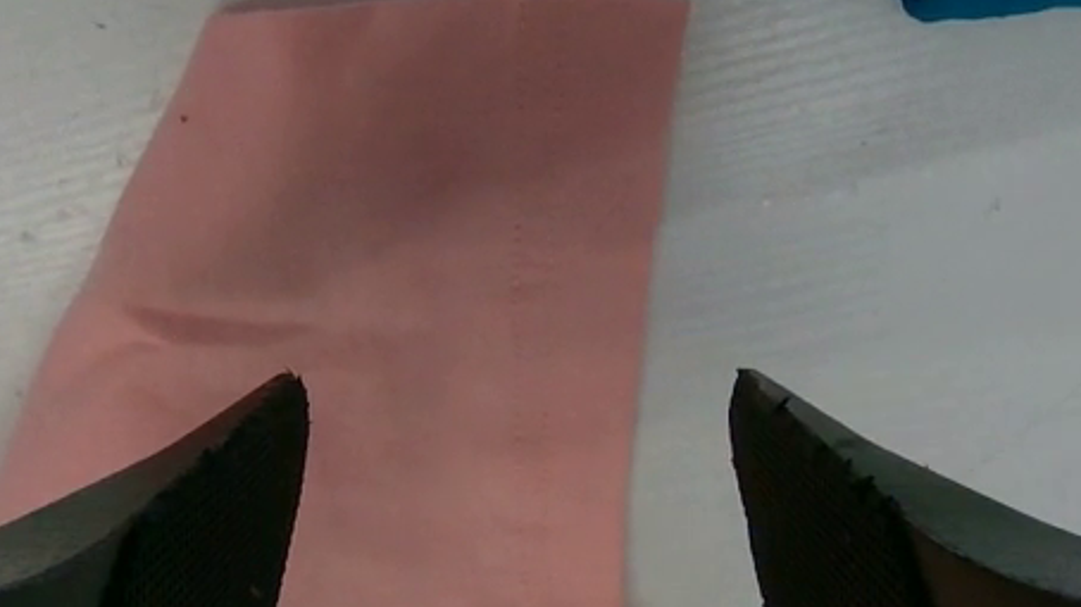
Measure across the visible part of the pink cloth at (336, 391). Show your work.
Physical span: about 12.3 cm
Edges: (44, 364), (632, 419)
Span in pixels = sqrt((632 - 44)^2 + (419 - 364)^2) = 591 px
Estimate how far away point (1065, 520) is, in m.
0.227
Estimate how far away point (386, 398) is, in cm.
19.5
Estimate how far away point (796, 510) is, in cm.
11.0
